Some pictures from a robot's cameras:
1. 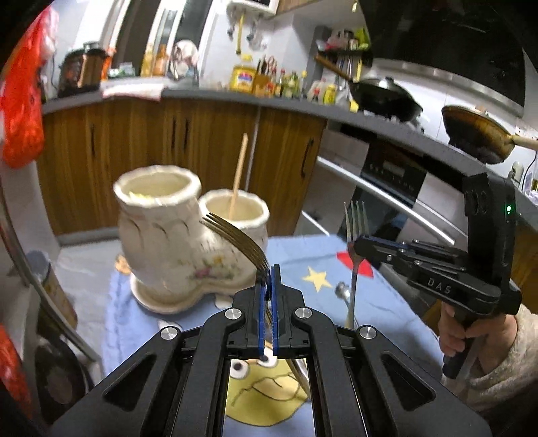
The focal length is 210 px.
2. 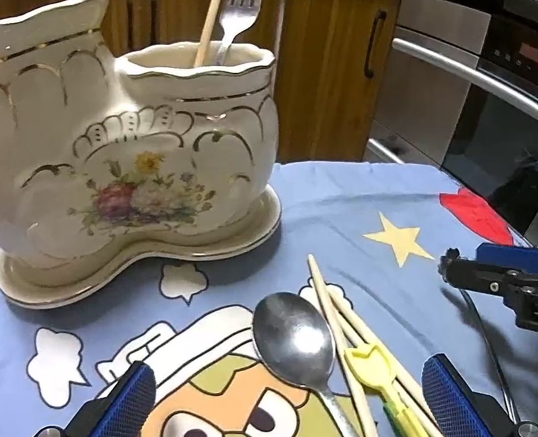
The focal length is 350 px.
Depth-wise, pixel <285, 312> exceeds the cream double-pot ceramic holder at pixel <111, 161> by 1.3 inches.
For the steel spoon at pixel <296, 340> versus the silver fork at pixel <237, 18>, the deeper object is the silver fork.
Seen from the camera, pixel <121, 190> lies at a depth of 5.7 inches.
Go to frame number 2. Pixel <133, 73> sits 5.2 inches from the camera.
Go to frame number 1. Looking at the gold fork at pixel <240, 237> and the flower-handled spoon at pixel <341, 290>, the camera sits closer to the gold fork.
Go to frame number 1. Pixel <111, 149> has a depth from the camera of 27.4 inches.
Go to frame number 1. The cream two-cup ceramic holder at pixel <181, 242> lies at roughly 6.8 inches from the camera.
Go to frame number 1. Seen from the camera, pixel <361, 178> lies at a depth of 22.3 inches.
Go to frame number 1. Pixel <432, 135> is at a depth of 28.3 inches.
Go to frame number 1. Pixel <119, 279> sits 8.7 inches from the camera.
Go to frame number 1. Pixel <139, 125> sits 28.3 inches from the camera.
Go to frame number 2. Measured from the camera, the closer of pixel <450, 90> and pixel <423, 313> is pixel <423, 313>.
